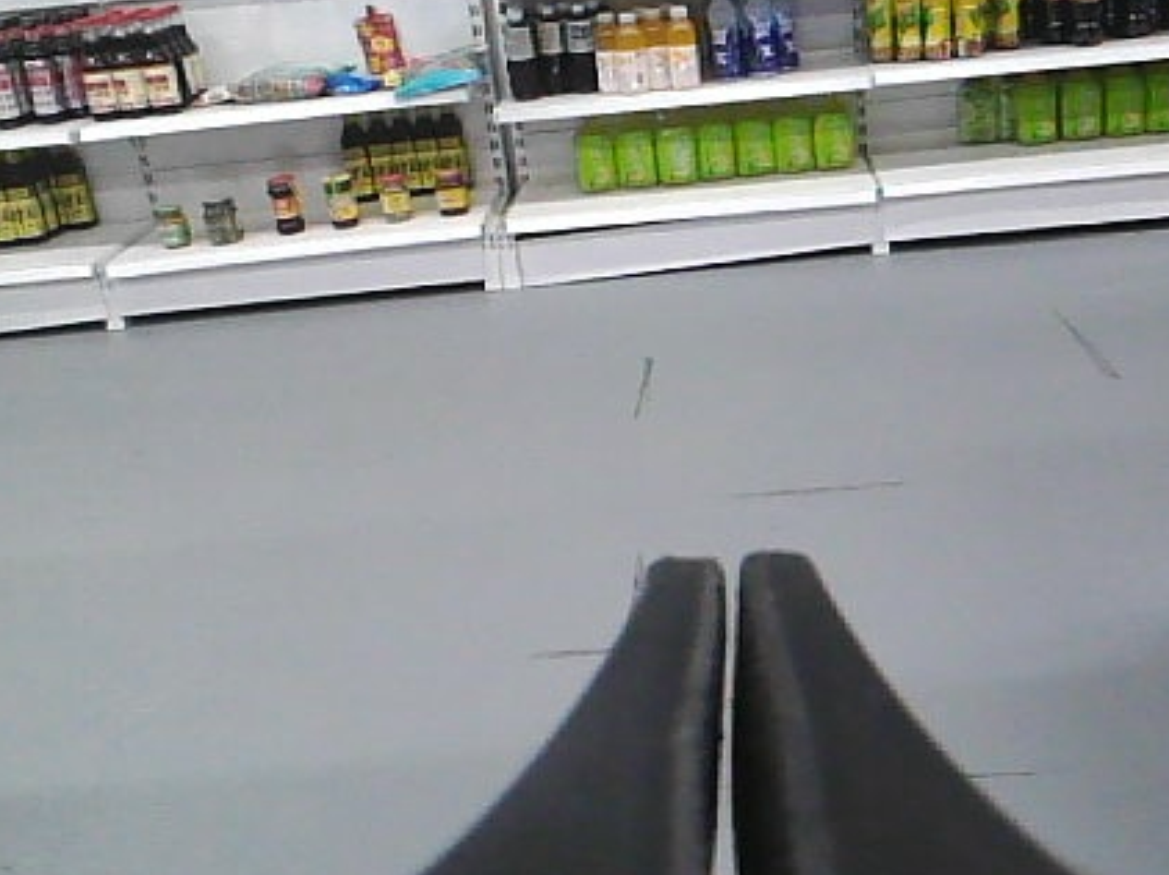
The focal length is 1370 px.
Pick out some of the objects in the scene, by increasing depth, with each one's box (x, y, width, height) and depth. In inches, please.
1. white store shelf: [78, 89, 393, 55], 123.0 in
2. white store shelf: [496, 55, 377, 70], 124.4 in
3. small jar: [202, 197, 42, 49], 127.2 in
4. small jar: [266, 174, 39, 61], 127.5 in
5. small jar: [324, 172, 36, 58], 128.1 in
6. small jar: [155, 205, 39, 44], 128.8 in
7. small jar: [380, 172, 33, 52], 129.4 in

